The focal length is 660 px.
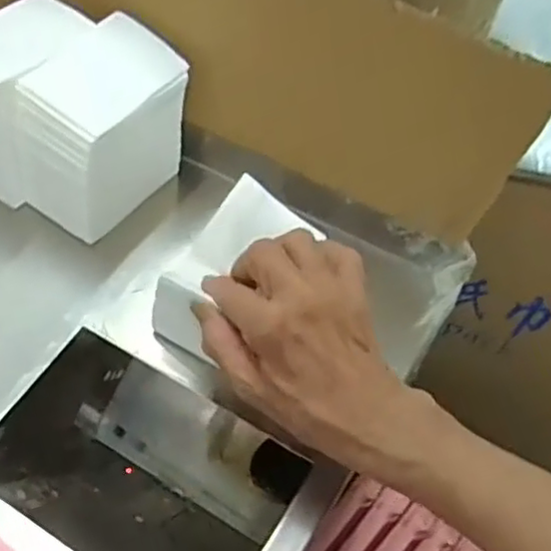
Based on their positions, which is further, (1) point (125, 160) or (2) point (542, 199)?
(2) point (542, 199)

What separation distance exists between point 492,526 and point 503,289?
1.057 feet

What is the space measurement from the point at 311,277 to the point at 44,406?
0.238 m

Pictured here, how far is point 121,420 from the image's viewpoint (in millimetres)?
561

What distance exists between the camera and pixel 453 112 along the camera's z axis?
1.423 feet

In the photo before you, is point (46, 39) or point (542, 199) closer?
point (46, 39)

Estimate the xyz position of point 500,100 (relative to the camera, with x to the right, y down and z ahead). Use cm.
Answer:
(11.3, -9.0, 41.2)

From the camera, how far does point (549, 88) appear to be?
39.4 cm

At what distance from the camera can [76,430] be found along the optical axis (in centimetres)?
53.3

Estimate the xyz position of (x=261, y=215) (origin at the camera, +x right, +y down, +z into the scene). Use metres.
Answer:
(-0.014, -0.035, 0.436)

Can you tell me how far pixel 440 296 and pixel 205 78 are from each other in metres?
0.227

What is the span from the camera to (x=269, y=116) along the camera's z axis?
1.655 feet

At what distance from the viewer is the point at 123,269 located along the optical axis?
47.1cm

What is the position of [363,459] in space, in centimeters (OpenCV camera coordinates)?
(4.2, 9.5, 34.4)

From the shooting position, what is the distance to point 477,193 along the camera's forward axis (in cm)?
45.6

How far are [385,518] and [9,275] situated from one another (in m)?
0.309

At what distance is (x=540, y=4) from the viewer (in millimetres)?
600

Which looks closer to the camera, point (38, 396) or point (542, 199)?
point (38, 396)

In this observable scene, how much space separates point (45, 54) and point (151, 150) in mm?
94

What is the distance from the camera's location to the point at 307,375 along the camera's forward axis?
345 mm

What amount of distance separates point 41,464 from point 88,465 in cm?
5.3
